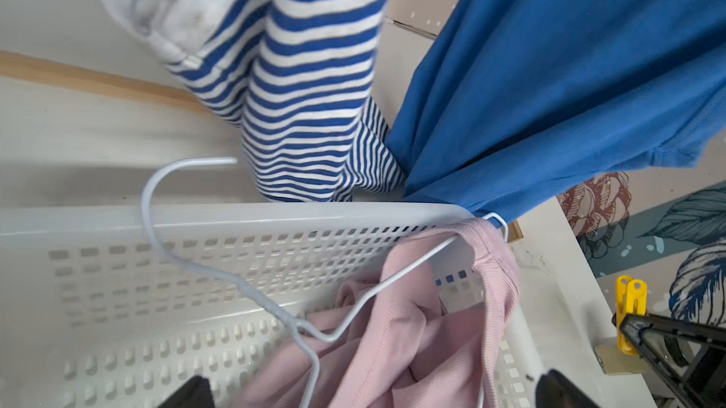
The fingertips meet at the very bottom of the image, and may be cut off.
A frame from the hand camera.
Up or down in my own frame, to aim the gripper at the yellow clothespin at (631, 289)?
down
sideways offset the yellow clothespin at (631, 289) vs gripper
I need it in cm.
22 centimeters right
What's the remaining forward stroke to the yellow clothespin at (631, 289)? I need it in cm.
15 centimeters
